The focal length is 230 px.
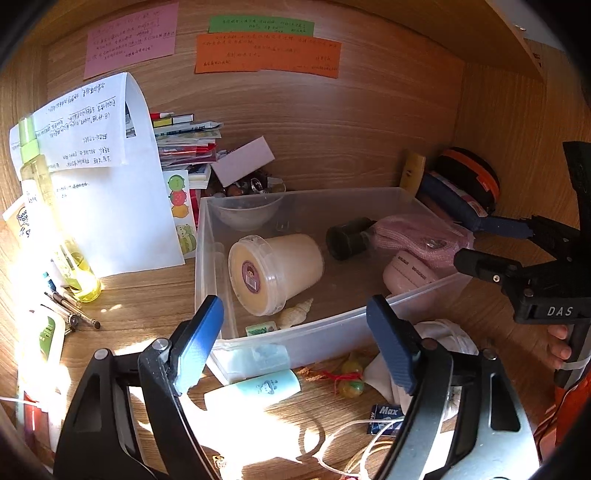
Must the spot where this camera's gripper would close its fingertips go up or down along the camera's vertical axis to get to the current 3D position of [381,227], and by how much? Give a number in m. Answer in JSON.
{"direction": "up", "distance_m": 0.047}

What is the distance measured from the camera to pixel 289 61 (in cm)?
24.7

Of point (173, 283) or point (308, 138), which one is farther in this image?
point (308, 138)

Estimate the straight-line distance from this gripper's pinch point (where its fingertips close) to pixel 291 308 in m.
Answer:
0.067

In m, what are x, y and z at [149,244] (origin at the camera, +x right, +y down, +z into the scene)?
(-0.163, 0.006, 0.216)

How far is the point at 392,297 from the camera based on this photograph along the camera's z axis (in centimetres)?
13.5

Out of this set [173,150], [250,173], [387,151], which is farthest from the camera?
[387,151]

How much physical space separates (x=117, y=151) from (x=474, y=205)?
0.481m

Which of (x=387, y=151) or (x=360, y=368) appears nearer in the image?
(x=360, y=368)

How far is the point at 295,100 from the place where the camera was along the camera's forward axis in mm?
290

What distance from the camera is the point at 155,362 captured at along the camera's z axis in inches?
2.37

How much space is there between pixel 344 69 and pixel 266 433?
44.0 centimetres

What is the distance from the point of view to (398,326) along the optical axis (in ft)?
0.268

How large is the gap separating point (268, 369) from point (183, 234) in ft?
0.563

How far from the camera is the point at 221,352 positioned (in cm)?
10.3

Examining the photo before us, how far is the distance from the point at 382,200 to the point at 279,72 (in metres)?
0.230

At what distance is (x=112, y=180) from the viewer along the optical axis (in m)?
0.160

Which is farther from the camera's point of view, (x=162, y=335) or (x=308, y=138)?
(x=308, y=138)

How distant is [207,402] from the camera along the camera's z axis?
0.407 feet

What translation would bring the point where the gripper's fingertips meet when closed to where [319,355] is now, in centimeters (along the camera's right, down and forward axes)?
(1.9, 5.4, 2.7)

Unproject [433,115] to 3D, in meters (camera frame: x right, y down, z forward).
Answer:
(0.286, -0.258, 0.357)

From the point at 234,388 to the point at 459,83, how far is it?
64.2 cm

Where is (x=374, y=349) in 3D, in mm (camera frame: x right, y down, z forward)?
(70, 98, 178)

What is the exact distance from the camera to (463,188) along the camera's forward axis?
344 mm

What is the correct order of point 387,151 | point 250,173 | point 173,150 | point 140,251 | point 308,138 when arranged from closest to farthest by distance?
point 173,150 → point 140,251 → point 250,173 → point 308,138 → point 387,151

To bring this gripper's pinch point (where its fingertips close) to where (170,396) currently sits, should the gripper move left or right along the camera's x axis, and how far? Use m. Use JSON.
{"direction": "left", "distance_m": 0.037}

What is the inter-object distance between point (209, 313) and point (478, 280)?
346mm
